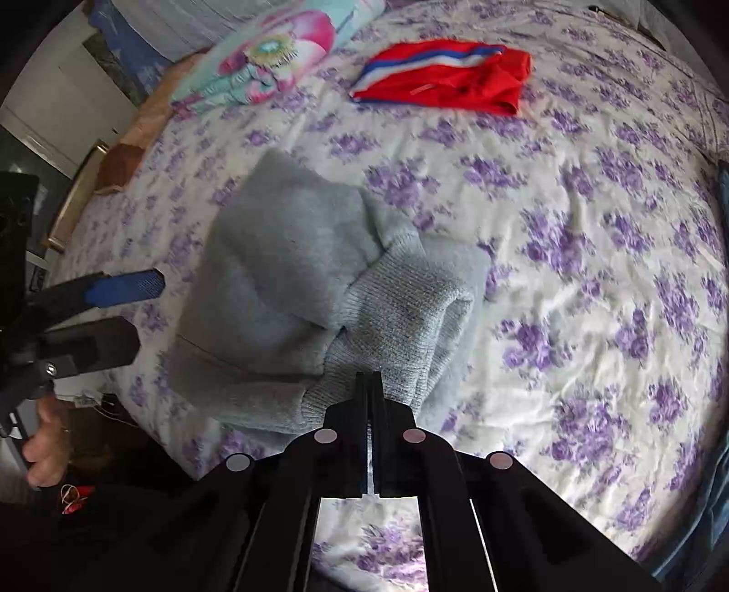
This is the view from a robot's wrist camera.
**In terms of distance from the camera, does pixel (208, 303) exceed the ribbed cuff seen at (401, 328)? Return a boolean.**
true

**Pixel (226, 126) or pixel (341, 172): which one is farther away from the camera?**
pixel (226, 126)

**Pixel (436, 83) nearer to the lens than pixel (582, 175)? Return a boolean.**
false

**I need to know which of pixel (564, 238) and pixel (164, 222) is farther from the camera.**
pixel (164, 222)

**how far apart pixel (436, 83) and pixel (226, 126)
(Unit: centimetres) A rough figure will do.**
36

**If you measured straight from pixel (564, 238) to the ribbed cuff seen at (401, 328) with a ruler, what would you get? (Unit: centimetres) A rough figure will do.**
18

